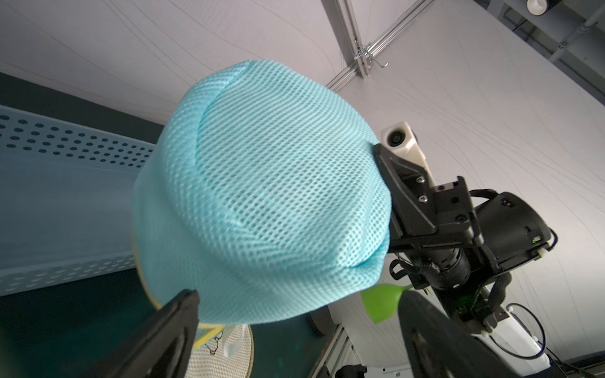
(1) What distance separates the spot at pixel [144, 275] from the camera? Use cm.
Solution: 13.5 centimetres
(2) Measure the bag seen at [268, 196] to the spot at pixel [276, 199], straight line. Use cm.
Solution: 0.4 centimetres
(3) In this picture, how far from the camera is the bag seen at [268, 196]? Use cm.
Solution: 10.5 centimetres
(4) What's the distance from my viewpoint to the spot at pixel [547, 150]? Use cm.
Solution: 56.2 centimetres
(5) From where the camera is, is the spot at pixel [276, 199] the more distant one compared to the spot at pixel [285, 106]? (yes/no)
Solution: no
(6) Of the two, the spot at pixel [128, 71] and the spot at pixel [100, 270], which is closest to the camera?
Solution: the spot at pixel [100, 270]
